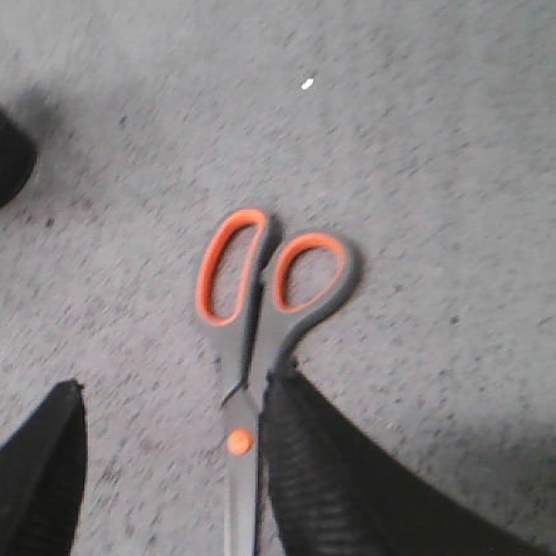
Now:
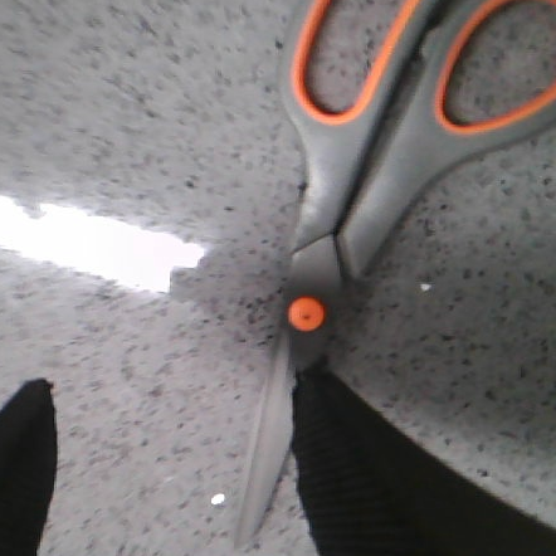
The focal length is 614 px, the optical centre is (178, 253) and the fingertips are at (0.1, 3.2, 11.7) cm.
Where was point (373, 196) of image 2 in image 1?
[258, 358]
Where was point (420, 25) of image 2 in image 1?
[257, 268]
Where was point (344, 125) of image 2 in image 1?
[232, 322]
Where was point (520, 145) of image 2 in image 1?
[336, 315]
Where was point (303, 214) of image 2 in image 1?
[222, 379]
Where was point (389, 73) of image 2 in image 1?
[248, 292]
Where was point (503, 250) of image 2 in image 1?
[351, 376]
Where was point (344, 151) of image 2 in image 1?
[235, 336]
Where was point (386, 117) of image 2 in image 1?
[254, 314]
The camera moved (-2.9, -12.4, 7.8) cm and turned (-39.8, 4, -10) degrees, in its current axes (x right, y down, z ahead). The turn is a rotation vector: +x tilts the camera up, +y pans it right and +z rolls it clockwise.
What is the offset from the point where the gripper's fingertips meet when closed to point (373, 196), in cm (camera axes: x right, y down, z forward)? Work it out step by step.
Same point in image 1: (258, 358)
Lens distortion: small
Without the rotation = (258, 358) rotated by (39.8, -4, 10) degrees = (241, -89)
Shift in y = -89 - 196 = -285 px
Pixels from centre = -89 - 253 = -342 px
Depth = (focal length * move down - pixels from centre * move ahead) / shift = (614 * (-12.4) - (-342) * 7.8) / (-285) = (-7613.6 - (-2667.6)) / (-285) = -4946 / (-285) = 17.4 cm
Right of the camera = (x - centre x) * depth / focal length = (373 - 178) * 17.4 / 614 = 5.5 cm
Down from the camera = (y - centre y) * depth / focal length = (196 - 253) * 17.4 / 614 = -1.6 cm
From the fingertips = (right, down, depth) - fingertips = (5.5, -1.6, 17.4) - (0.1, 3.2, 11.7) = (5.4, -4.8, 5.7) cm
If I closed now, would that point be between the fingertips? no
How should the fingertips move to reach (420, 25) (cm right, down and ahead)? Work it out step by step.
Same point in image 1: (257, 268)
Lens distortion: small
Without the rotation = (257, 268) rotated by (39.8, -4, 10) degrees = (267, -213)
Shift in y = -213 - 25 = -238 px
Pixels from centre = -213 - 253 = -466 px
Depth = (focal length * move down - pixels from centre * move ahead) / shift = (614 * (-12.4) - (-466) * 7.8) / (-238) = (-7613.6 - (-3634.8)) / (-238) = -3978.8 / (-238) = 16.7 cm
Right of the camera = (x - centre x) * depth / focal length = (420 - 178) * 16.7 / 614 = 6.6 cm
Down from the camera = (y - centre y) * depth / focal length = (25 - 253) * 16.7 / 614 = -6.2 cm
From the fingertips = (right, down, depth) - fingertips = (6.6, -6.2, 16.7) - (0.1, 3.2, 11.7) = (6.5, -9.4, 5.0) cm
If I closed now, would that point be between the fingertips? no
